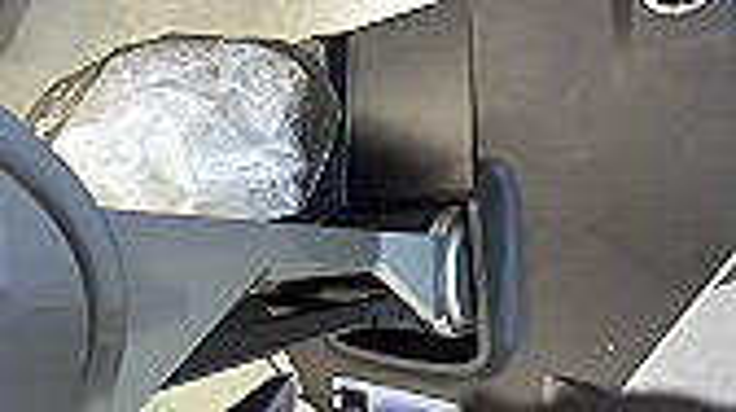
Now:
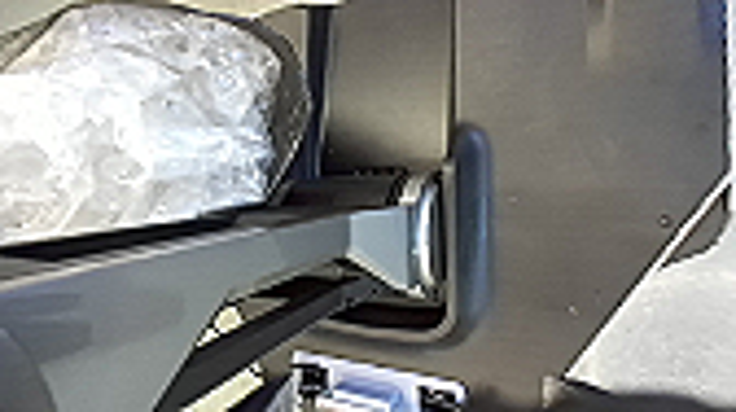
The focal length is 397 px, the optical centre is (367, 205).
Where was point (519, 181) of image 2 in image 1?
[547, 216]
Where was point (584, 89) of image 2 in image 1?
[613, 120]
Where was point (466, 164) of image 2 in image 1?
[492, 199]
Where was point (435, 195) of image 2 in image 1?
[462, 235]
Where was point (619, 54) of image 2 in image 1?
[649, 82]
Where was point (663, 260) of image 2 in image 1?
[705, 299]
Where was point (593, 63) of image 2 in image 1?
[621, 92]
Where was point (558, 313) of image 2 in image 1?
[594, 350]
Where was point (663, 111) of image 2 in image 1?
[700, 142]
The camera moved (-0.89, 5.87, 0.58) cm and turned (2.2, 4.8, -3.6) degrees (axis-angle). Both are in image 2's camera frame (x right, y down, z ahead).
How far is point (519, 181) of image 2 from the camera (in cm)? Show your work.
Match in image 1: (547, 216)
Lens distortion: small
With the camera's turn undone = (547, 216) rotated by (-2.2, -4.8, 3.6) degrees = (507, 241)
Shift in y = 241 - 181 = 60 px
Pixels from centre = 241 - 205 = 36 px
Depth = (focal length * move down - pixels from centre * move ahead) / shift = (397 * 5.87 - 36 * 0.58) / 60 = (2330.39 - 20.88) / 60 = 2309.51 / 60 = 38.5 cm
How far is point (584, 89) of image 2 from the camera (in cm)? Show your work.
Match in image 1: (613, 120)
Lens distortion: small
With the camera's turn undone = (613, 120) rotated by (-2.2, -4.8, 3.6) degrees = (572, 153)
Shift in y = 153 - 89 = 64 px
Pixels from centre = 153 - 205 = -52 px
Depth = (focal length * move down - pixels from centre * move ahead) / shift = (397 * 5.87 - (-52) * 0.58) / 64 = (2330.39 - (-30.16)) / 64 = 2360.55 / 64 = 36.9 cm
